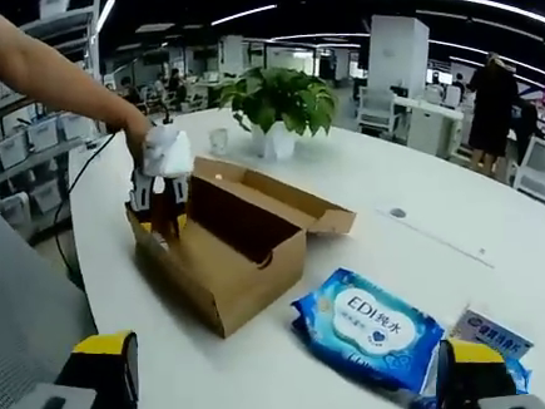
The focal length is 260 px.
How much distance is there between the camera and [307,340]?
29.3 centimetres

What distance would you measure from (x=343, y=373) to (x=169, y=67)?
675.2 centimetres

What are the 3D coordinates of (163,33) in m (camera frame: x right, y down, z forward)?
(-2.657, -4.113, 5.000)

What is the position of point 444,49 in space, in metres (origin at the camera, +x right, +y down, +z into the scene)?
(4.119, -3.877, 4.661)

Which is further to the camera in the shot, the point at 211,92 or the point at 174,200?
the point at 211,92

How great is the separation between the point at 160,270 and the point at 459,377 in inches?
15.87

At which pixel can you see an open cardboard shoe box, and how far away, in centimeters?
(233, 256), 43.4 centimeters

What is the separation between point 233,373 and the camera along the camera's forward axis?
25.4cm

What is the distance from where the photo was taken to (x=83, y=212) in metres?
0.578

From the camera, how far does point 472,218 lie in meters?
0.526

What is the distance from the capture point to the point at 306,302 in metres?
0.295

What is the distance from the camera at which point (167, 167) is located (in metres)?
0.338

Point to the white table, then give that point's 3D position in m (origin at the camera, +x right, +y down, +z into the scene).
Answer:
(462,231), at (0.427, 0.057, 0.482)

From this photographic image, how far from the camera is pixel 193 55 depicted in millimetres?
5518

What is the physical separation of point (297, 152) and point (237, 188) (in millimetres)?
423

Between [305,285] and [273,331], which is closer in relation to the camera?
[273,331]

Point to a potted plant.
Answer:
[276, 99]

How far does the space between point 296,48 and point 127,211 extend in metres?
6.370

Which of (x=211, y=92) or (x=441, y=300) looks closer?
(x=441, y=300)

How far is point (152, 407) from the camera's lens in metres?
0.205
